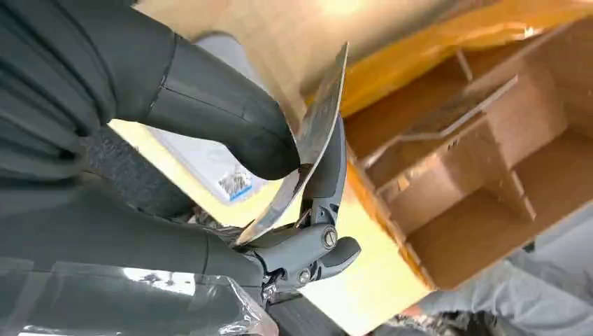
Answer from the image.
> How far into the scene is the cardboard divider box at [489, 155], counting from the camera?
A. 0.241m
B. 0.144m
A
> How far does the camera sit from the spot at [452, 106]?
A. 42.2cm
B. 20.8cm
B
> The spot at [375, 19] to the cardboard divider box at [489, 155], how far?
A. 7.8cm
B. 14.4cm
B
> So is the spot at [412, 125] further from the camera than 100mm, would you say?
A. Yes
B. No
A
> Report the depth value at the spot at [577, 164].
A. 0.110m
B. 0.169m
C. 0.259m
C
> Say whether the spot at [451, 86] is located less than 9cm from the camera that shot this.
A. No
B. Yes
A
